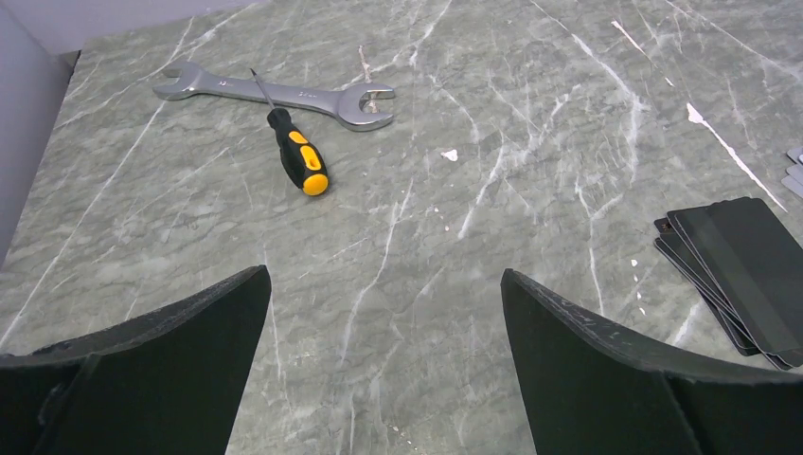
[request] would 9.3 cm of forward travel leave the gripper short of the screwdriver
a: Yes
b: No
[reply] a
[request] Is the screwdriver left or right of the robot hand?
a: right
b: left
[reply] b
